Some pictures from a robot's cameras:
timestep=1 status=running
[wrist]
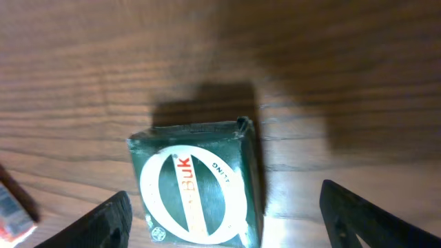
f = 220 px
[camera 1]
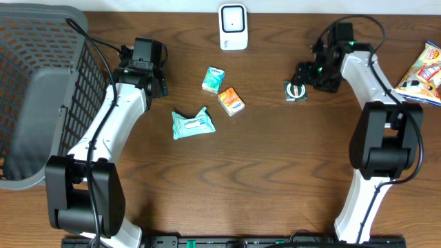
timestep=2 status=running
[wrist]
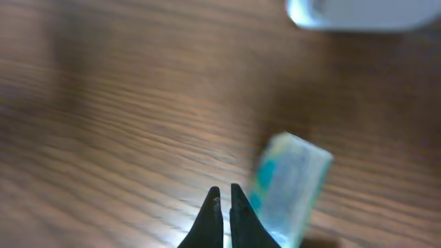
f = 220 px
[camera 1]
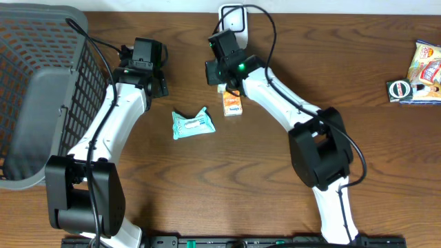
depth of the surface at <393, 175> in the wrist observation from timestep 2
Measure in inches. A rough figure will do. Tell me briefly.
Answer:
Somewhere near 6 inches.
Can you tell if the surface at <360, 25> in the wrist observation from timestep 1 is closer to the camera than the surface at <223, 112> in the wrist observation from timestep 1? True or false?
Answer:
True
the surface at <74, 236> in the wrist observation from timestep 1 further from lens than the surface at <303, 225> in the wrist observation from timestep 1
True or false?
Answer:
False
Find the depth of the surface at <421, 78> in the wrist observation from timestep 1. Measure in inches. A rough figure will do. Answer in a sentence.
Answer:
I'd say 4 inches.
